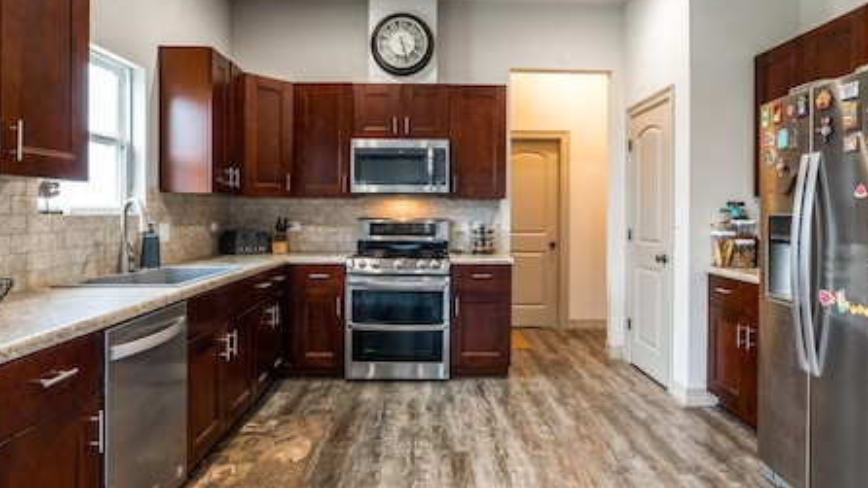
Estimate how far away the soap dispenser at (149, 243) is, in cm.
325.8
